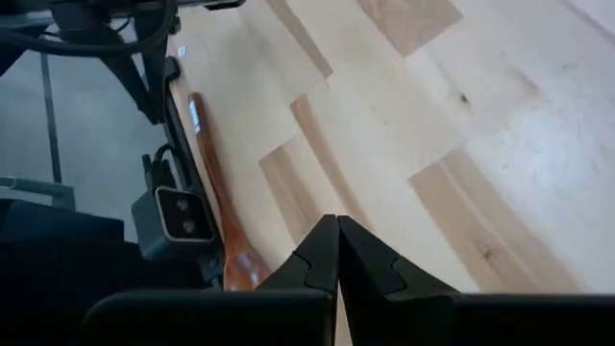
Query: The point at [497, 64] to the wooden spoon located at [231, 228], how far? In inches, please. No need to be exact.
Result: 8 in
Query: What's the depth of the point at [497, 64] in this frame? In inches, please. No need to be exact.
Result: 8 in
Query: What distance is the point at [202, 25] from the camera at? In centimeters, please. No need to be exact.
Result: 31 cm
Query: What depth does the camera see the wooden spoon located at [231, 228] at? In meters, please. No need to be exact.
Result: 0.24 m
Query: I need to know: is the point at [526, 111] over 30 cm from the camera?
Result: No
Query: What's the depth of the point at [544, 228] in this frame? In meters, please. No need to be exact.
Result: 0.16 m
